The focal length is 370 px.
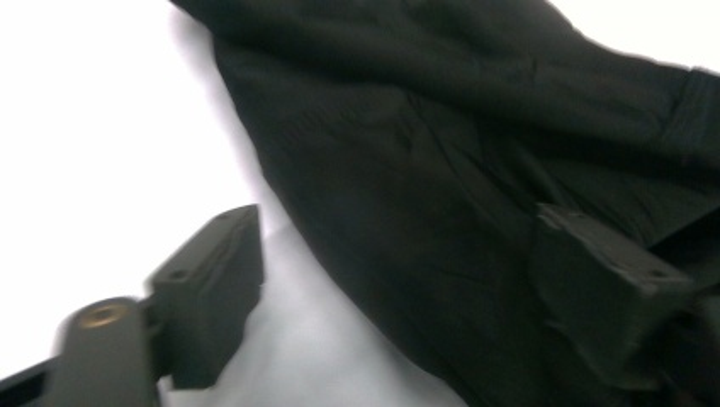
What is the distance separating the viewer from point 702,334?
0.059 metres

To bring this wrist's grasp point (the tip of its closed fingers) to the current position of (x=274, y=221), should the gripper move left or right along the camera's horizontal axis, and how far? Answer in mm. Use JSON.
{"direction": "left", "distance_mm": 33}

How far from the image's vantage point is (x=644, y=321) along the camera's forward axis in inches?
2.49

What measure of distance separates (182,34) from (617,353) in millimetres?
147

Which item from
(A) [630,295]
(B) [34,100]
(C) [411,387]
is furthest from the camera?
(B) [34,100]

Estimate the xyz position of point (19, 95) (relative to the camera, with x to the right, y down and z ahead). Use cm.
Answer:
(-10.4, -3.3, 11.2)

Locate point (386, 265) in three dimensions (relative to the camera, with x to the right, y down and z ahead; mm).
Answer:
(7, 16, 97)

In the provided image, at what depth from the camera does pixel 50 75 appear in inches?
4.60

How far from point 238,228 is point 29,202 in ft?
0.220

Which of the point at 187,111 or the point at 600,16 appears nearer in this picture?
the point at 187,111

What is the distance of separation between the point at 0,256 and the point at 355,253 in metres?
0.091

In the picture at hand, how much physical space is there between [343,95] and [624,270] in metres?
0.094

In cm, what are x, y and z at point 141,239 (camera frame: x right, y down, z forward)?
(-6.2, 1.0, 10.4)

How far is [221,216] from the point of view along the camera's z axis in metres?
0.085

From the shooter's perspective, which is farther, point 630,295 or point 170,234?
point 170,234

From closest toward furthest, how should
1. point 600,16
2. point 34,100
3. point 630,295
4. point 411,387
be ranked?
point 630,295 → point 411,387 → point 34,100 → point 600,16

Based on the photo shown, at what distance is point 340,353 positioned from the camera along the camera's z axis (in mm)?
104

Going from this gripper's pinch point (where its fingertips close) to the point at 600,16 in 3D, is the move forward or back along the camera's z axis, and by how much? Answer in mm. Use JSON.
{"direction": "forward", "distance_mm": 92}

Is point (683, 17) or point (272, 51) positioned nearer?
point (272, 51)

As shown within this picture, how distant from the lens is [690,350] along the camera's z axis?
6.0 cm

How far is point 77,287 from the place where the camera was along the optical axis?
0.312 feet

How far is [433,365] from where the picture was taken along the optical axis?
0.300ft

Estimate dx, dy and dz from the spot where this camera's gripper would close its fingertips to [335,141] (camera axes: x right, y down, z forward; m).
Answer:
(-0.017, -0.021, 0.002)

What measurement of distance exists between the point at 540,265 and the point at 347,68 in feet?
0.298

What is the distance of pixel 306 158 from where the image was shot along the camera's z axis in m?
0.107

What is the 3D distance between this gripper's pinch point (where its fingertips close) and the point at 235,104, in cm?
5.8

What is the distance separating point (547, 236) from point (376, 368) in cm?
5.8
